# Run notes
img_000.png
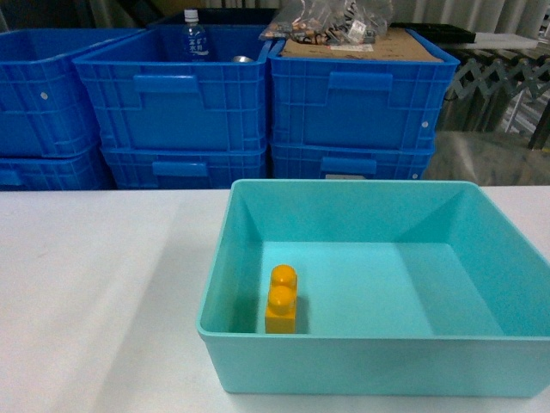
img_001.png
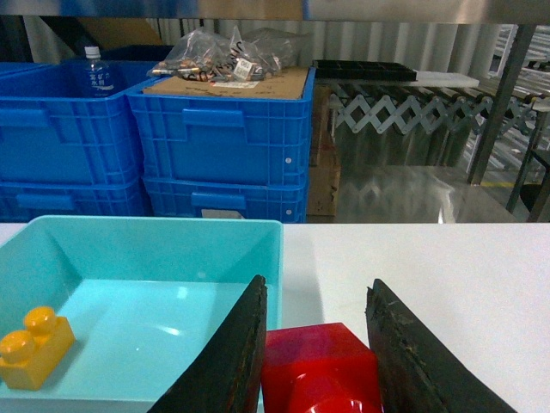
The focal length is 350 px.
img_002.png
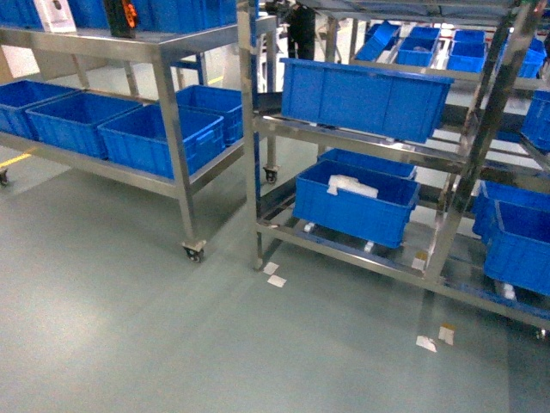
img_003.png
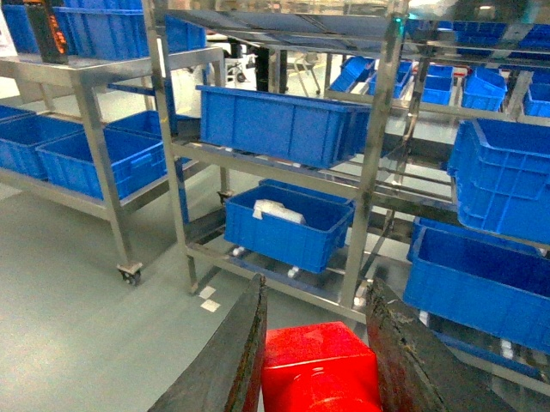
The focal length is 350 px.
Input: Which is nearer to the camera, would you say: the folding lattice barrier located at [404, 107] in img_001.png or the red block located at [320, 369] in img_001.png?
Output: The red block
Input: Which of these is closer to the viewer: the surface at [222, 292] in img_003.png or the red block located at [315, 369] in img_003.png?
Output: The red block located at [315, 369] in img_003.png
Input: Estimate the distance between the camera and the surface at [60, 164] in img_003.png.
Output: 1.385 m
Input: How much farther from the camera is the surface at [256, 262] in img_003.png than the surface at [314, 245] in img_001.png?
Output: 0.804 m
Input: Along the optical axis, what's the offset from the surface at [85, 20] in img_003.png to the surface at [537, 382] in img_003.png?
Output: -0.404 m
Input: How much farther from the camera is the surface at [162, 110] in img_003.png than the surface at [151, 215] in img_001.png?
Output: 0.324 m
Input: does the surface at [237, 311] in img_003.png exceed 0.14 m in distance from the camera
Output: No
